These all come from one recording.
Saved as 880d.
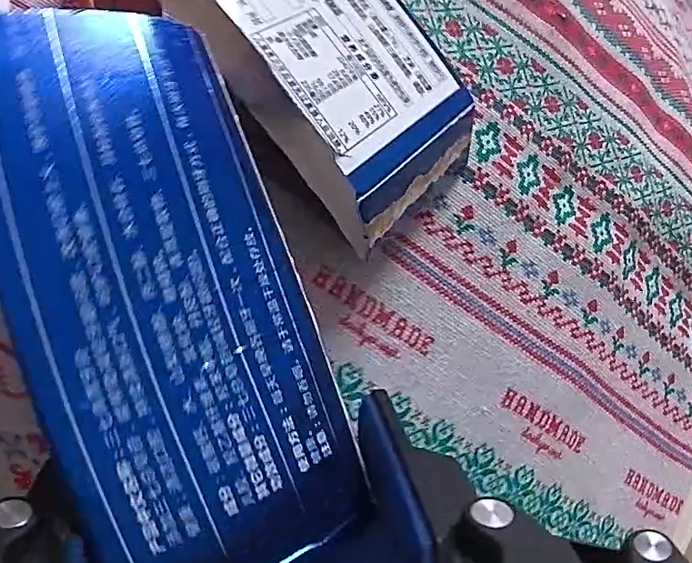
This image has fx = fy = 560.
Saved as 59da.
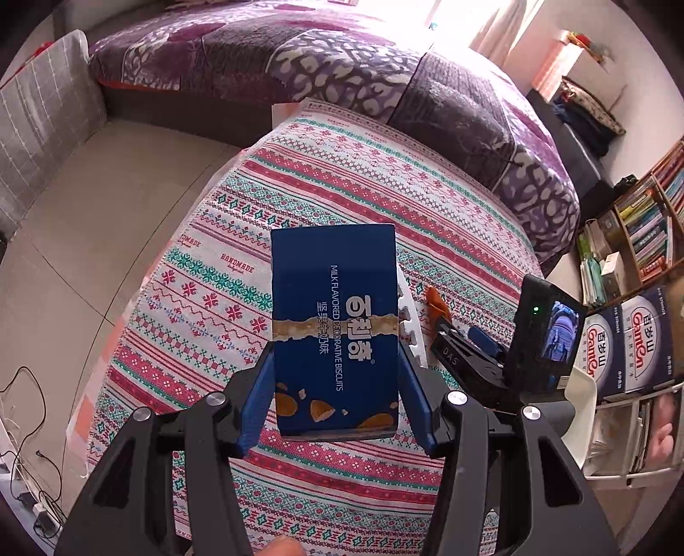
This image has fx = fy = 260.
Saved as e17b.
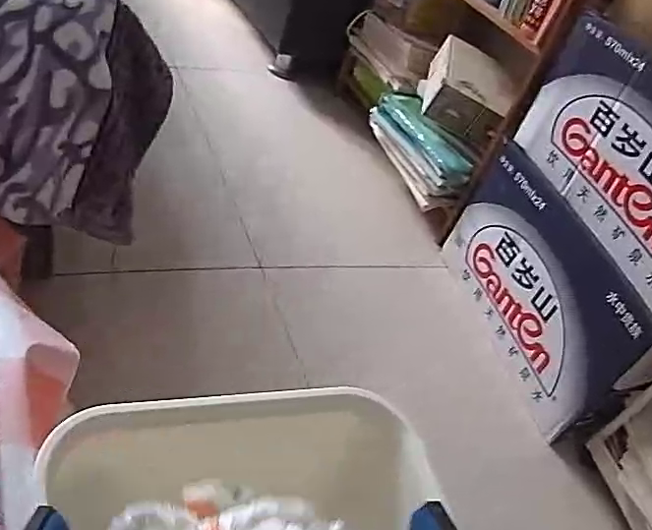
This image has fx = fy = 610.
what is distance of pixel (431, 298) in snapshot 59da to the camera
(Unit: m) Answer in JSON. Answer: {"estimate_m": 0.297}
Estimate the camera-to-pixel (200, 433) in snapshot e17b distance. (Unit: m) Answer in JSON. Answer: {"estimate_m": 0.317}
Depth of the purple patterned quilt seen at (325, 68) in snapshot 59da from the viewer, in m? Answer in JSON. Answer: {"estimate_m": 0.391}
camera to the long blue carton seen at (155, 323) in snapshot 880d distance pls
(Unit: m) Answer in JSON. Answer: {"estimate_m": 0.084}
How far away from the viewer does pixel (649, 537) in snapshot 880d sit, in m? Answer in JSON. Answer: {"estimate_m": 0.074}
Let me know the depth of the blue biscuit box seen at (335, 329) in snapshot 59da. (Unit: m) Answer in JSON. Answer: {"estimate_m": 0.104}
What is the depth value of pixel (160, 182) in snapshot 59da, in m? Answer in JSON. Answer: {"estimate_m": 0.567}
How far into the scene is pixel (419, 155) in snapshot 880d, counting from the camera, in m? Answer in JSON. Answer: {"estimate_m": 0.133}
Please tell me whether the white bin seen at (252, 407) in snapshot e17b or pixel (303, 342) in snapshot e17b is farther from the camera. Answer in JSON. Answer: {"estimate": "pixel (303, 342) in snapshot e17b"}
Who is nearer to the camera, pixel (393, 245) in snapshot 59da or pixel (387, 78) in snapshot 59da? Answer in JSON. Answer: {"estimate": "pixel (393, 245) in snapshot 59da"}
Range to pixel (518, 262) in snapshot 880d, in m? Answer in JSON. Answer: {"estimate_m": 0.172}
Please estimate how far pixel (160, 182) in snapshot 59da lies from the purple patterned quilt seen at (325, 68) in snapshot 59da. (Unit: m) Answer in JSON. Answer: {"estimate_m": 0.515}
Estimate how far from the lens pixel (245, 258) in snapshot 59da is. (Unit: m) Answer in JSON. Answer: {"estimate_m": 0.269}
